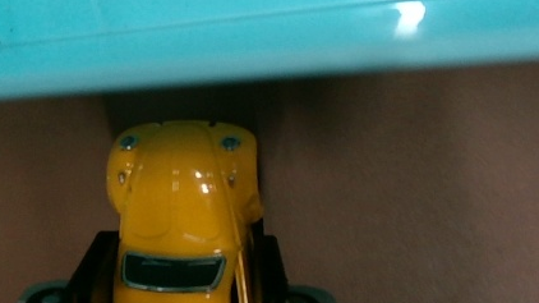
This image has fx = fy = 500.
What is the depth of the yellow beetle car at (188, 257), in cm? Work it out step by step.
True size ≈ 4.0 cm
Edges: (118, 257), (253, 257)
Size in pixels = 253 − 118 = 135 px
Depth = focal length × true size ÷ size in pixels = 500 × 4.0 ÷ 135 = 14.8 cm
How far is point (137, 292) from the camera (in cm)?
13.4
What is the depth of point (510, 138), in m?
0.164
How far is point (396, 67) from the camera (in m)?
0.169
